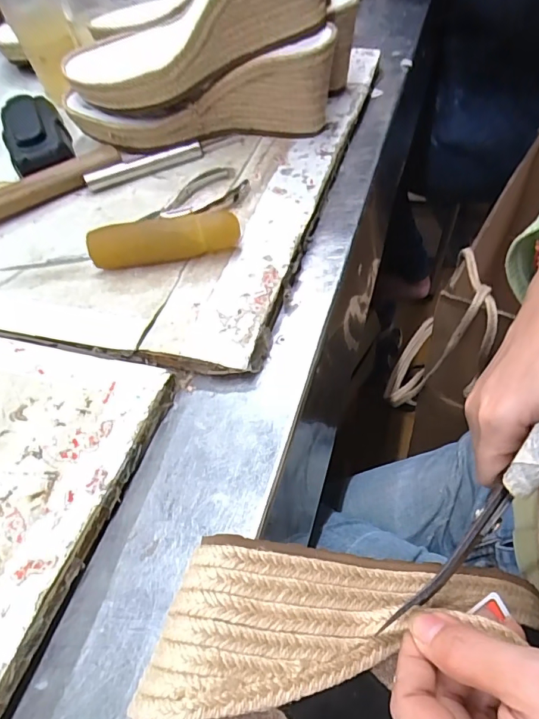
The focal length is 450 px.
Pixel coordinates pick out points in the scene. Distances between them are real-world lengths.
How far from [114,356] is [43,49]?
0.344 meters

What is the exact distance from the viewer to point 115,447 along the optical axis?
0.890 feet

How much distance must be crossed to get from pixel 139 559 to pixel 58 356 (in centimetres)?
15.3

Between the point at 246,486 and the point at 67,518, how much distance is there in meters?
0.094

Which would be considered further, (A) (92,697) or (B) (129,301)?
(B) (129,301)

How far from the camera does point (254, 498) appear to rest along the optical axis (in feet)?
0.818

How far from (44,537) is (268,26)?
39.2 centimetres

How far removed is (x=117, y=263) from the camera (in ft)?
1.196

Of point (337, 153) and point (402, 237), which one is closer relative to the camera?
point (337, 153)

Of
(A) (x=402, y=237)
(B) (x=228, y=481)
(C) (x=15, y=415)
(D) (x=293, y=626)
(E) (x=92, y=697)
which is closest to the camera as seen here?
(D) (x=293, y=626)

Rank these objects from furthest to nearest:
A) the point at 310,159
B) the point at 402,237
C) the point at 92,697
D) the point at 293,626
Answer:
1. the point at 402,237
2. the point at 310,159
3. the point at 92,697
4. the point at 293,626

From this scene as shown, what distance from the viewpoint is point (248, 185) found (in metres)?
0.408

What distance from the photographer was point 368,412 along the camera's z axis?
3.528ft

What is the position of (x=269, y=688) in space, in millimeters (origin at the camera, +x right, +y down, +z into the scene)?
(0, 125, 151)

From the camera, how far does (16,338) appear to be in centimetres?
34.3

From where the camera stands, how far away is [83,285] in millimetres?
366

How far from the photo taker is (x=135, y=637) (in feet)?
0.696

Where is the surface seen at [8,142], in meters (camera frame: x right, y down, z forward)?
(-0.222, -0.178, 0.481)

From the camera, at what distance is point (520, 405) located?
0.204m

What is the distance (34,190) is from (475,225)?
3.722ft

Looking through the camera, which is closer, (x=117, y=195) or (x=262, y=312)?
(x=262, y=312)

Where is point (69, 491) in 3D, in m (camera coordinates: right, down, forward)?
(-0.107, 0.076, 0.256)

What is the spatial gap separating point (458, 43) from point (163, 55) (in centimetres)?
47.2
